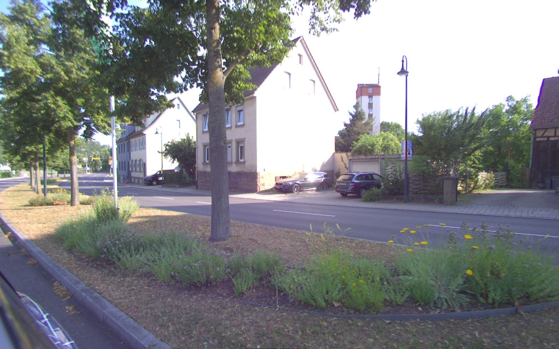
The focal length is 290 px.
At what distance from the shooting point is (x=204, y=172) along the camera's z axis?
88.2 feet

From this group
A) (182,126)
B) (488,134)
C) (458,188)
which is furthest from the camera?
(182,126)

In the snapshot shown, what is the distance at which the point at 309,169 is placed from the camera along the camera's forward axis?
995 inches

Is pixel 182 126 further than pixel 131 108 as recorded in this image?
Yes

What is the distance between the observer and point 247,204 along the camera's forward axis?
15.7 metres

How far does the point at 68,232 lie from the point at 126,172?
4556 centimetres

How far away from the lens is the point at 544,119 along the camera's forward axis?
23.9 m

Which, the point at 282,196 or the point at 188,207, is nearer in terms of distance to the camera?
the point at 188,207

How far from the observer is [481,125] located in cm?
1663

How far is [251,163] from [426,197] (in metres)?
12.2

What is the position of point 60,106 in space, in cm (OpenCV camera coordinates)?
(-800, -245, 1083)

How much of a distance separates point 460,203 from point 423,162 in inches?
122

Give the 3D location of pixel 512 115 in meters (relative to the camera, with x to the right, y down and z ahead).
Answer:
(26.71, -6.30, 32.65)

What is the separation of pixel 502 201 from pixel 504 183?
12.3 metres

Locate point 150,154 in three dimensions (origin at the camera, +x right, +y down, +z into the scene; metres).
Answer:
(-16.77, -2.49, 38.99)

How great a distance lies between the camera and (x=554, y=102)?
2441cm

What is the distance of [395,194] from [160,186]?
101ft

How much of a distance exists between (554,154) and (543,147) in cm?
87

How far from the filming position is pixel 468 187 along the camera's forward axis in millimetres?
16455

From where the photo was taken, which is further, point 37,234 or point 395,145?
point 395,145

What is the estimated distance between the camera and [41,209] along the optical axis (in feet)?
42.0

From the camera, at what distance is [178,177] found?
103 ft

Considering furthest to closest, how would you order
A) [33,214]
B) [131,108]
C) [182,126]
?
[182,126] > [33,214] > [131,108]
